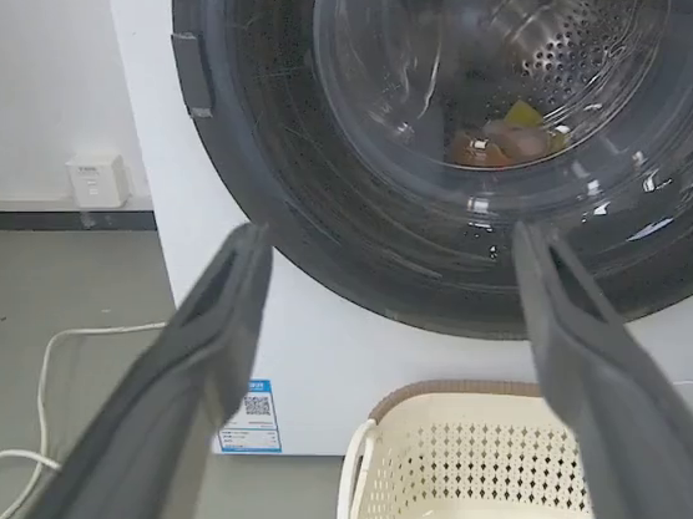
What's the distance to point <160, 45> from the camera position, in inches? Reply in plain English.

About 18.4 inches.

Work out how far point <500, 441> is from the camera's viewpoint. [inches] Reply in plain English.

24.6 inches from the camera.

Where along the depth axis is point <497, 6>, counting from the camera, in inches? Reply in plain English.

It's roughly 17.8 inches from the lens.

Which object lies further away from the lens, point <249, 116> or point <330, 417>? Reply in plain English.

The farther one is point <330, 417>.

